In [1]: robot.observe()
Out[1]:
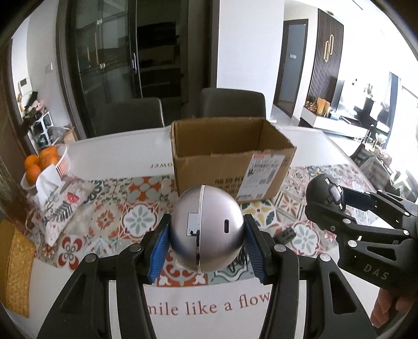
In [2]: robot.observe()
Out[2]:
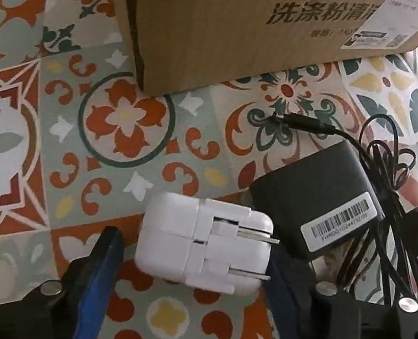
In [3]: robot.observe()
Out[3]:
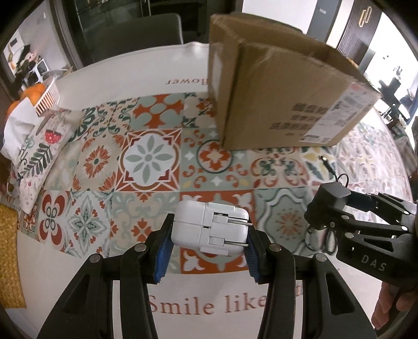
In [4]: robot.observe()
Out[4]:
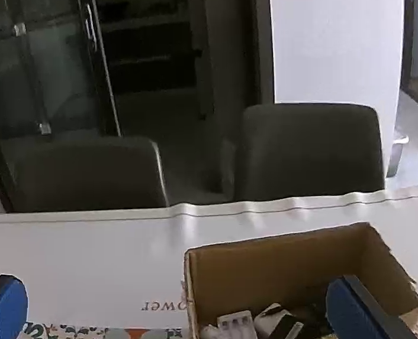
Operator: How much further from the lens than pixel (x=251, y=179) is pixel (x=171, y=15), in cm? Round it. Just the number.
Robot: 222
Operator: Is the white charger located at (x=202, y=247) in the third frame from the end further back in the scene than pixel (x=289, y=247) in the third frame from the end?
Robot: no
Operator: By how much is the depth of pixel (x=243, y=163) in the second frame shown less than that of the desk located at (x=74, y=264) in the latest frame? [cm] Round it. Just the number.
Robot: 46
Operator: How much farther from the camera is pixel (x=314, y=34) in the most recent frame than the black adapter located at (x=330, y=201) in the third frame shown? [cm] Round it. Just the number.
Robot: 124
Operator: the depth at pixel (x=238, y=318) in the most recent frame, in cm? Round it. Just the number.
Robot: 47
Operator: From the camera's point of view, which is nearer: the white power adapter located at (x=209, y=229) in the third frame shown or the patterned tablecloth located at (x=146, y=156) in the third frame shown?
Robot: white power adapter
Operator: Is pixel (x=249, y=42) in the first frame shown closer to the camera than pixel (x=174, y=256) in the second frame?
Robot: no
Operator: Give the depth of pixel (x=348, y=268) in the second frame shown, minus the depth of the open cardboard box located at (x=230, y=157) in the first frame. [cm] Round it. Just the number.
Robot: -11
